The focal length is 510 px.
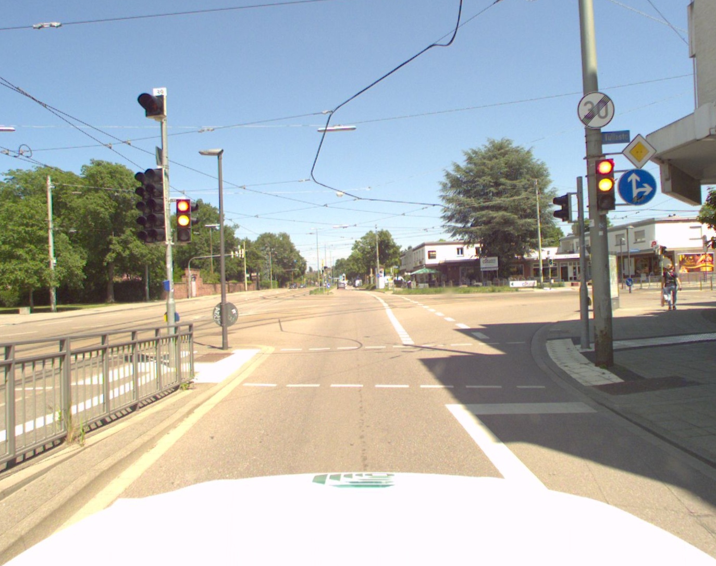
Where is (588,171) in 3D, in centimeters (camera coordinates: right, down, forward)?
(377, -180, 839)

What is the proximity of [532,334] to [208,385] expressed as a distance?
8.85 m

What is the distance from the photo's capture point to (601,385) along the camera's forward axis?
7207 millimetres

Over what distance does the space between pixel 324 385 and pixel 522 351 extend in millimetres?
4818

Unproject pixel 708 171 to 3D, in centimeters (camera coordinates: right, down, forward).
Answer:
(678, -213, 994)

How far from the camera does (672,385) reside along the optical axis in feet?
22.3

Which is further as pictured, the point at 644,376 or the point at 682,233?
the point at 682,233

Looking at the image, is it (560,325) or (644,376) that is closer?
(644,376)

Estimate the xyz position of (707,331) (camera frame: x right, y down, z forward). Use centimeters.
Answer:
(768, 105, 1131)

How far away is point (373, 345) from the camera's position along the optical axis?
12.0 metres

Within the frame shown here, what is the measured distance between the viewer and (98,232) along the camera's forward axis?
48.3 metres

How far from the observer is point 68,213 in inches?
2140

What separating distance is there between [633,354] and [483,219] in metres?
53.1

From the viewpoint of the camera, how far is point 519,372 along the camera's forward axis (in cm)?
848

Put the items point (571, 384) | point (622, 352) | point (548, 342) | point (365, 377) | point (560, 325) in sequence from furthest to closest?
point (560, 325)
point (548, 342)
point (622, 352)
point (365, 377)
point (571, 384)

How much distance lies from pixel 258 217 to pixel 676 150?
2234cm

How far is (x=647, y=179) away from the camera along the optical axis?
322 inches

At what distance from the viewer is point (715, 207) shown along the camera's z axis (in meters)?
15.3

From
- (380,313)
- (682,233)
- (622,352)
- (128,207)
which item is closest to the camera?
(622,352)

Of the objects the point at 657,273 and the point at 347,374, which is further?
the point at 657,273

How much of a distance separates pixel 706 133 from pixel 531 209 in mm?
54374

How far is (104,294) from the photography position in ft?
183

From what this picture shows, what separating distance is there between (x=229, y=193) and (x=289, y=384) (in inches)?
1281
